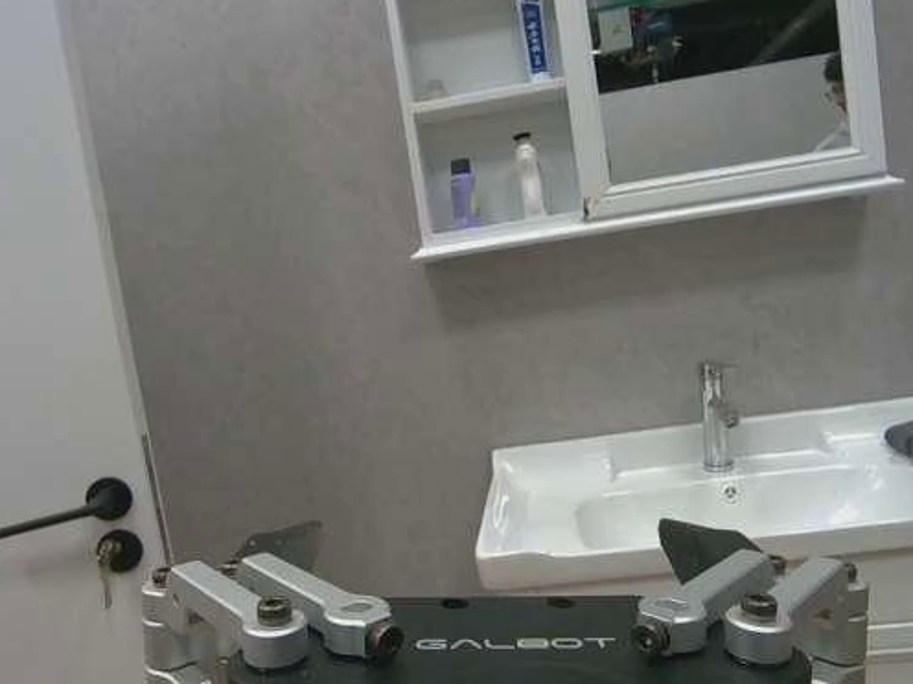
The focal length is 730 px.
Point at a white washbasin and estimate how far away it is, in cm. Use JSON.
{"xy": [816, 486], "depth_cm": 117.4}
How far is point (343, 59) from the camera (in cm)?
130.5
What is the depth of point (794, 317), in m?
1.28
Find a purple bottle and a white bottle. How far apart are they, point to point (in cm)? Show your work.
Purple bottle: at (464, 203), depth ≈ 122.9 cm
White bottle: at (527, 155), depth ≈ 121.2 cm
Gap in the image plane ≈ 13.0 cm
Depth gap = 122.9 - 121.2 = 1.7 cm
Distance = √(gap in the image plane² + depth gap²) = √(13.0² + 1.7²) = 13.1 cm
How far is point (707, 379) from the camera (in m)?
1.22
